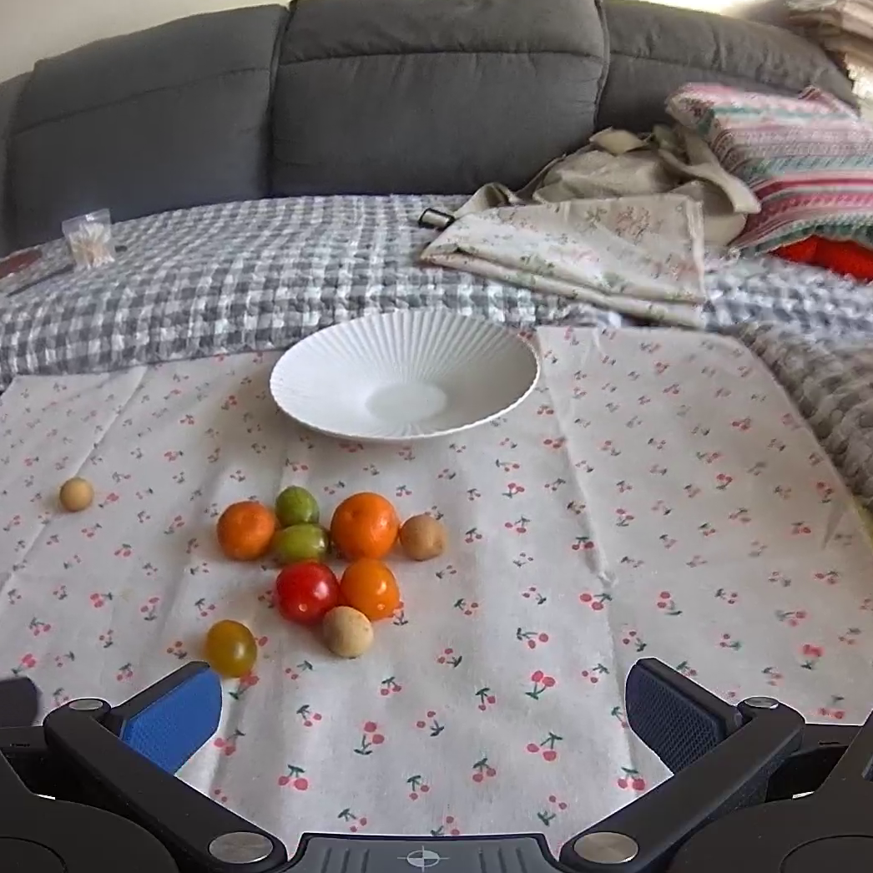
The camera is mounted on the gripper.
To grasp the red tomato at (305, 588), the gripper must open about 3.6 cm.
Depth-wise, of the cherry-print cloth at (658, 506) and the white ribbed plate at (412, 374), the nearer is the cherry-print cloth.
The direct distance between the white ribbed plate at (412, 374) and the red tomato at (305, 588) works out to 27.2 cm.
